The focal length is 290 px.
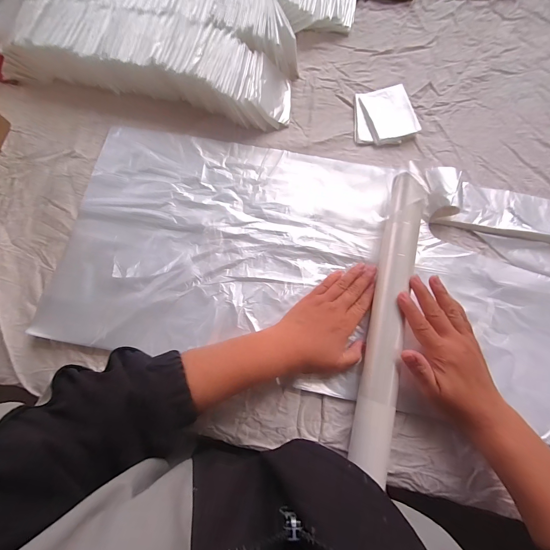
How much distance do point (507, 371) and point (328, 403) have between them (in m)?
0.21

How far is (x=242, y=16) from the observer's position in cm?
40.3

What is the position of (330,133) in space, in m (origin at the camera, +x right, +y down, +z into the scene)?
(0.082, -0.209, 0.430)

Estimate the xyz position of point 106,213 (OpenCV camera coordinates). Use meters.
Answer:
(-0.223, -0.082, 0.384)

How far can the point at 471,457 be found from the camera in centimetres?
32.2

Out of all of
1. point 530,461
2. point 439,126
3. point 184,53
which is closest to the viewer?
point 530,461

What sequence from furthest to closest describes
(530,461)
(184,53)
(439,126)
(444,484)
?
1. (439,126)
2. (184,53)
3. (444,484)
4. (530,461)

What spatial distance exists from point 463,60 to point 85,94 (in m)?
0.59

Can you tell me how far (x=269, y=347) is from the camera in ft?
1.01

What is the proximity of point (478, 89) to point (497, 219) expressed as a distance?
0.22m

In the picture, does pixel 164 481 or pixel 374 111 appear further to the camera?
pixel 374 111

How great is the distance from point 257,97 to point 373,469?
1.521ft

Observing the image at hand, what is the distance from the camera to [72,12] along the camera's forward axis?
399mm

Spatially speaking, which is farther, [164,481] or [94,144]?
[94,144]

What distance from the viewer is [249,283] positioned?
369 mm

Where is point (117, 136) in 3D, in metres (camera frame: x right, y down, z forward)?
(-0.225, -0.198, 0.413)

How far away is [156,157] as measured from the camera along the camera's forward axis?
1.334ft

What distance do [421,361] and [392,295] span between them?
77mm

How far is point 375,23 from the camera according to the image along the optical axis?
1.577 ft

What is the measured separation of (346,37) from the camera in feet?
1.55

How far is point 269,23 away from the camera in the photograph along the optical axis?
0.40 m

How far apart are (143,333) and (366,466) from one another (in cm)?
28.2

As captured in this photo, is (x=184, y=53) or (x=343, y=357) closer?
(x=343, y=357)
